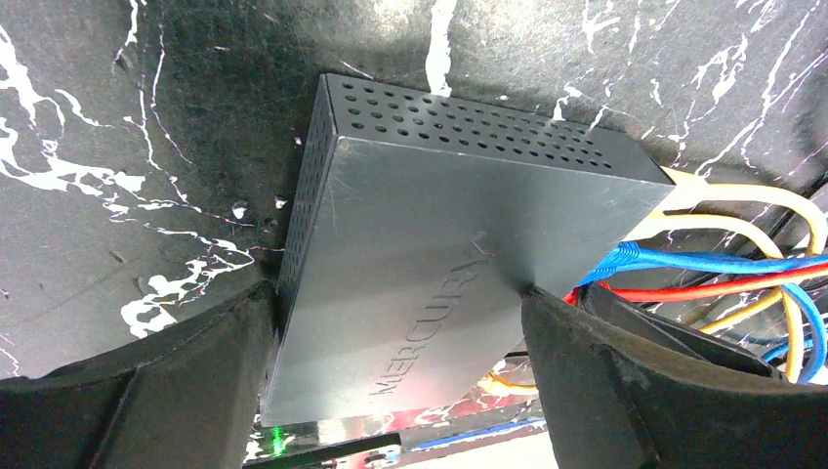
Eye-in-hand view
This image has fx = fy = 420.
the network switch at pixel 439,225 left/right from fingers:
right: 1.1 centimeters
